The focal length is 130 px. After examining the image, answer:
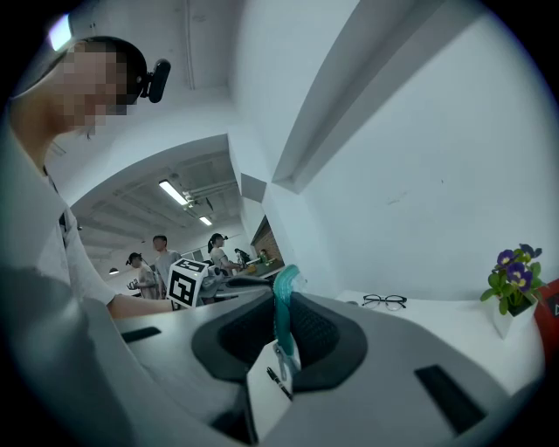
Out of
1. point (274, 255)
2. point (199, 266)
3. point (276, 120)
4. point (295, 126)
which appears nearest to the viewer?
point (199, 266)

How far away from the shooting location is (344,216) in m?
0.616

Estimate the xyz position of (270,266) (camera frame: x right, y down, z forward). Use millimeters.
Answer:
(-167, 655, 2077)

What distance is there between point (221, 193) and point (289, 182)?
3.661m

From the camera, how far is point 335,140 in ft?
1.624

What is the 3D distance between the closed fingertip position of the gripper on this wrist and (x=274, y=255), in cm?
260.9

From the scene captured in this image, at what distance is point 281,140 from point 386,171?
49.3 cm

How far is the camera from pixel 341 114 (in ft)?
1.344

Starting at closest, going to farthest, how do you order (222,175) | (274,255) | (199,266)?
1. (199,266)
2. (274,255)
3. (222,175)

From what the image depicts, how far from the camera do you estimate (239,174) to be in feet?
3.155

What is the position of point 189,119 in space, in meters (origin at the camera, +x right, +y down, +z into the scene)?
(-0.949, -1.113, 0.976)

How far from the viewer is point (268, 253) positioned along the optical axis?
3194 mm

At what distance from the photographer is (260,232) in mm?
3188

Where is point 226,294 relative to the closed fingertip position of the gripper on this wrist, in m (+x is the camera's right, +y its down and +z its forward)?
(-0.087, 0.066, 0.099)

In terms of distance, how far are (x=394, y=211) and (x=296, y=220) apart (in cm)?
61.5

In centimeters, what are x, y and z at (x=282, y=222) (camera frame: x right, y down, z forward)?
(1.3, -2.8, 90.2)

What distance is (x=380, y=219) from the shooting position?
436 millimetres

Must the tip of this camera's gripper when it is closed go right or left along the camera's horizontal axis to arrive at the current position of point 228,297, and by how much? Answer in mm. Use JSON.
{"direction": "left", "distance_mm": 84}

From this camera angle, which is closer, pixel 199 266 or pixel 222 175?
pixel 199 266

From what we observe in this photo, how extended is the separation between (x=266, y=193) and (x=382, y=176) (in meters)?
0.812

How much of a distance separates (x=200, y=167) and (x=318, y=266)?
126.12 inches

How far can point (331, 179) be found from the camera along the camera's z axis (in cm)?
61.0

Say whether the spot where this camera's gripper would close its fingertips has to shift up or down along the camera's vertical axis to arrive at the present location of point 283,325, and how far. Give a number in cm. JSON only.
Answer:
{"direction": "down", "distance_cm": 3.0}

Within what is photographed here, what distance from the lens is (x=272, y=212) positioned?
3.504ft

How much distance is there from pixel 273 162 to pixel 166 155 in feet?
3.573

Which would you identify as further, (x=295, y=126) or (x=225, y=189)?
(x=225, y=189)

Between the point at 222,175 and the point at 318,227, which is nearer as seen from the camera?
the point at 318,227
